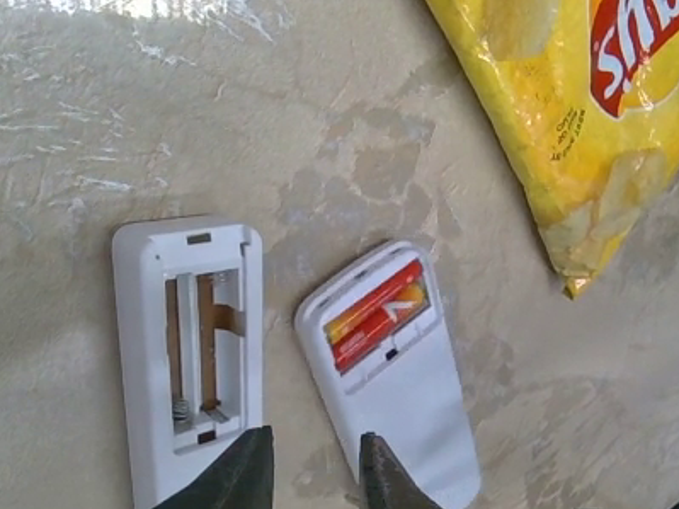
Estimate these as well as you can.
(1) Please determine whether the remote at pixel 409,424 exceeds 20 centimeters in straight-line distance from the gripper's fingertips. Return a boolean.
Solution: False
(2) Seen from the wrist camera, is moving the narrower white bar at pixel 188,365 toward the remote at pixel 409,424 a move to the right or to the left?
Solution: Right.
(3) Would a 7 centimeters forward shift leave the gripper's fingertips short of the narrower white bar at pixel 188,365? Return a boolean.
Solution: False
